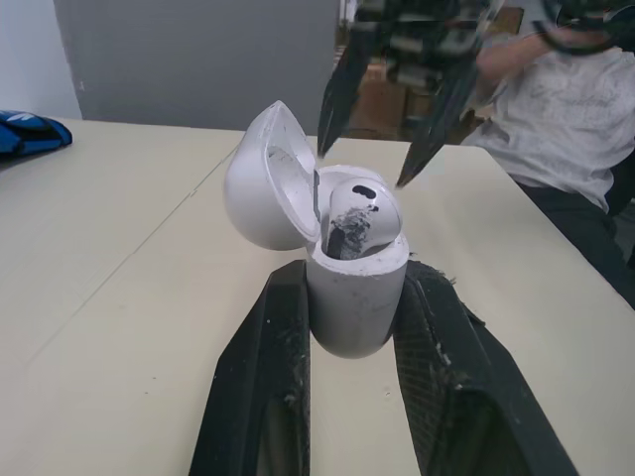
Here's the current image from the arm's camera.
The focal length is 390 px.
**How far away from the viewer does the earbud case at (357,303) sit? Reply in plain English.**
About 7 centimeters.

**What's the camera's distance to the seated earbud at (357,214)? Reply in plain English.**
The seated earbud at (357,214) sits about 7 centimeters away.

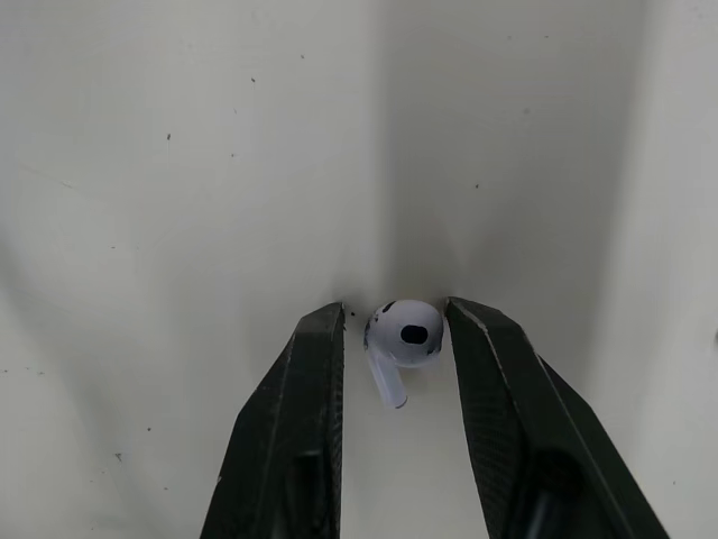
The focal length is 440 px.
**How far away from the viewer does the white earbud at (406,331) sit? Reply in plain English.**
About 9 centimeters.

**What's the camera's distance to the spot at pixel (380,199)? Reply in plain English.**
The spot at pixel (380,199) sits about 9 centimeters away.

